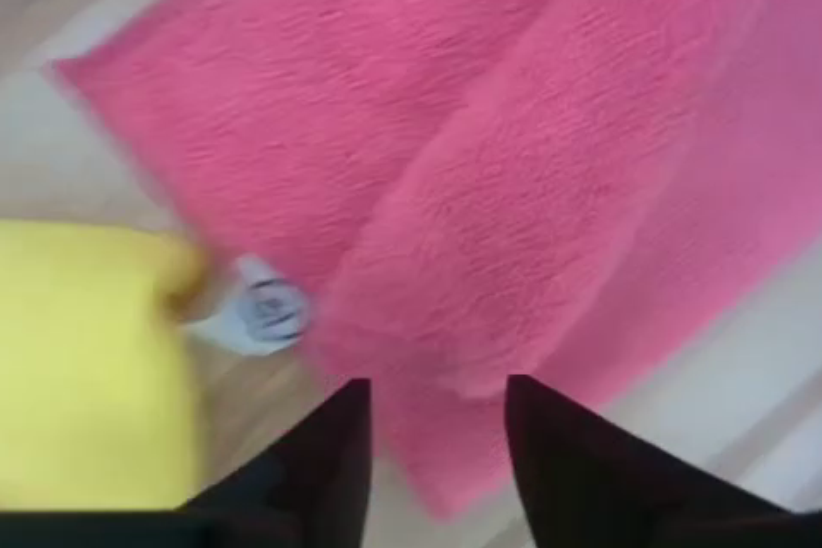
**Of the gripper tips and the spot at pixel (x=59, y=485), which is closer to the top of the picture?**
The gripper tips.

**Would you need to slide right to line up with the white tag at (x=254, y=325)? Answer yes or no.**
No.

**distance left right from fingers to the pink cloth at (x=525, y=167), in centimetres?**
2.8 cm right.

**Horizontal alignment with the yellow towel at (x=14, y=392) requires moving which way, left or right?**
Left.

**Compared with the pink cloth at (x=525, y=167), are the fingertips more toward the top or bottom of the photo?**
Bottom.

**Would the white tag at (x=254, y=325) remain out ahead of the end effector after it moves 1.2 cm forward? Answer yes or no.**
Yes.

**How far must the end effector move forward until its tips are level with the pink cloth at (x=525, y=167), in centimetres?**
5.9 cm.

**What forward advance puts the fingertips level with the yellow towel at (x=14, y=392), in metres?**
0.011 m.

